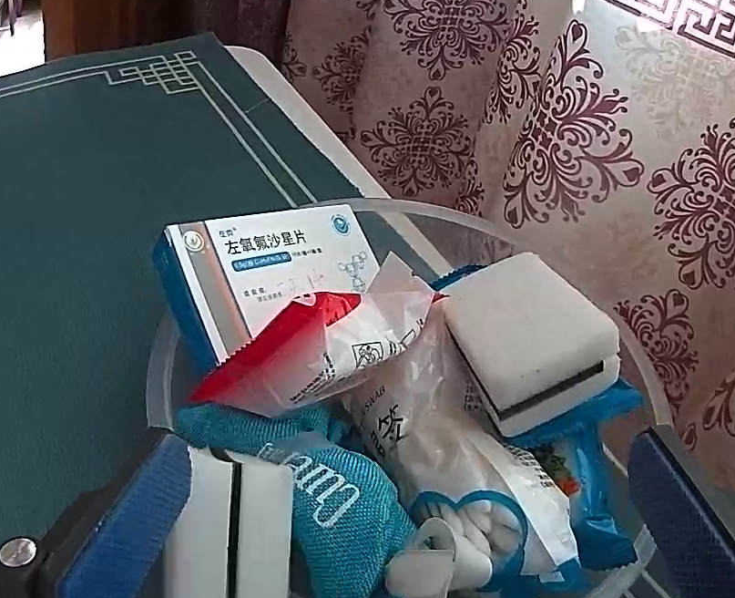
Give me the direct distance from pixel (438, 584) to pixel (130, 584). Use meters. 0.079
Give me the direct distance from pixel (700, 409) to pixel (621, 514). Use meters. 0.108
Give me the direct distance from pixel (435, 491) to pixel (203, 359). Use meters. 0.096
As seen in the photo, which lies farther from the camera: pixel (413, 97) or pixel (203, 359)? pixel (413, 97)
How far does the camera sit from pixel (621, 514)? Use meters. 0.227
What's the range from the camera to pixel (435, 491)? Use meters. 0.163
